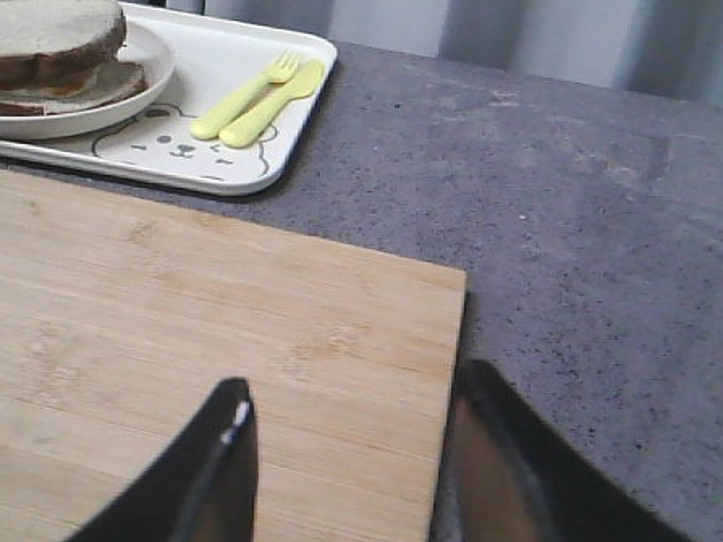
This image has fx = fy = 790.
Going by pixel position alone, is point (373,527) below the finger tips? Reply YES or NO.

YES.

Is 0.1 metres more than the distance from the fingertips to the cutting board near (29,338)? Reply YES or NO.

NO.

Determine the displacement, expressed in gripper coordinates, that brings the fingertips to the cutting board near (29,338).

0.142 metres left, 0.104 metres down, 0.209 metres forward.

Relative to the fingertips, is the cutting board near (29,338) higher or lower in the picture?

Higher.

